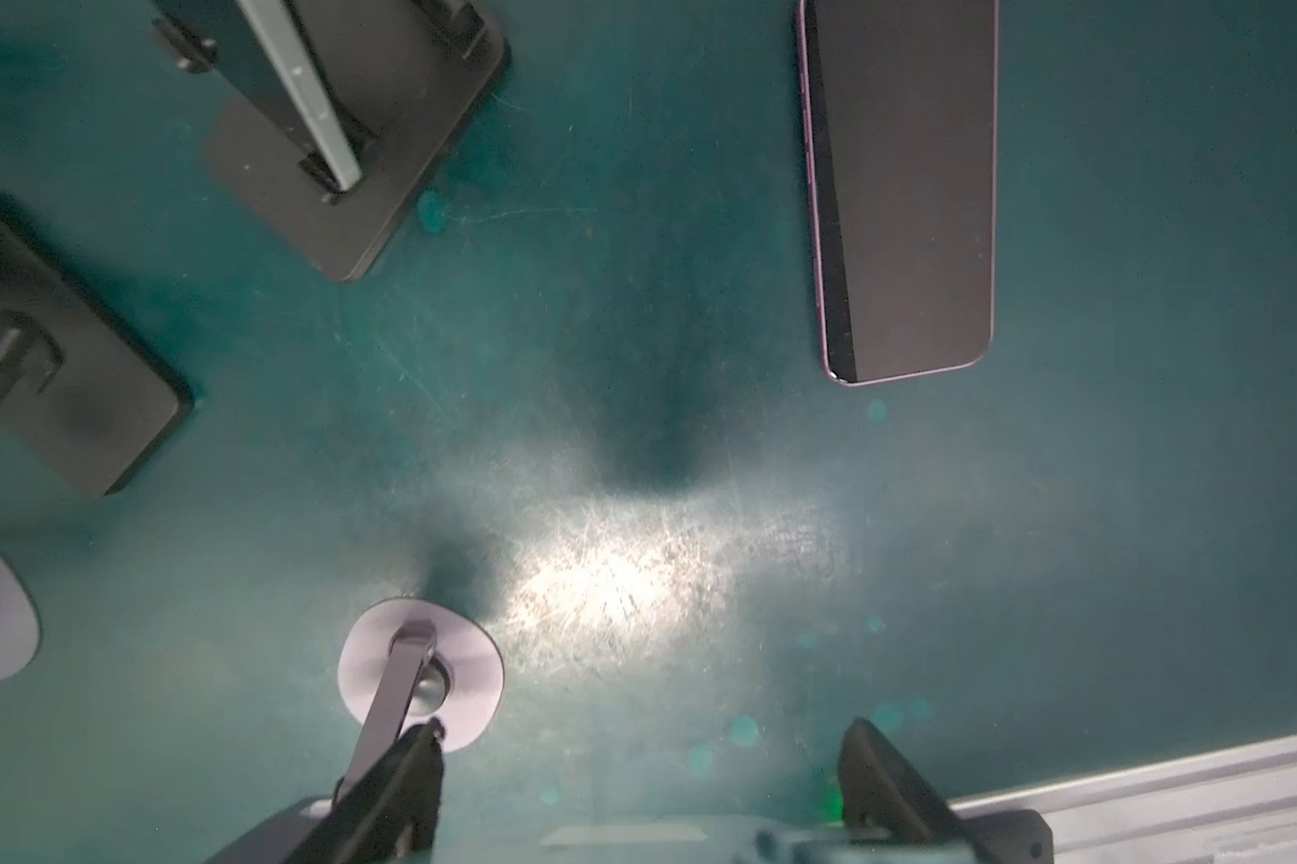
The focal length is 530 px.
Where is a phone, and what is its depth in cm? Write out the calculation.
Location: (897, 60)
Endpoints: (809, 192), (994, 192)
Size in pixels = 994 − 809 = 185 px
True size ≈ 7.4 cm
Depth = focal length × true size ÷ size in pixels = 530 × 7.4 ÷ 185 = 21.2 cm
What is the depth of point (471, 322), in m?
0.231
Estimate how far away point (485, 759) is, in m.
0.286
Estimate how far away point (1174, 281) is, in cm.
22.8
